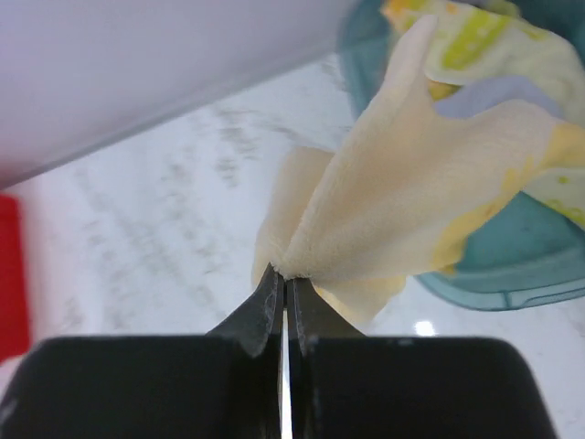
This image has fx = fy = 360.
The distance from the camera to point [18, 153] is 54.9 cm.
The distance from the camera to point [266, 422] is 6.6 cm.
The distance from the camera to point [111, 276] is 53.4 cm.
The distance from the camera to point [185, 116] is 53.9 cm.
The distance from the camera to point [379, 189] is 15.1 cm.
The distance from the camera to point [116, 26] is 37.4 cm.
Measured in 3D, the distance from point [111, 276] to point [266, 422] is 54.0 cm.
Point [116, 26] lies at a distance from point [18, 153] of about 31.3 cm.
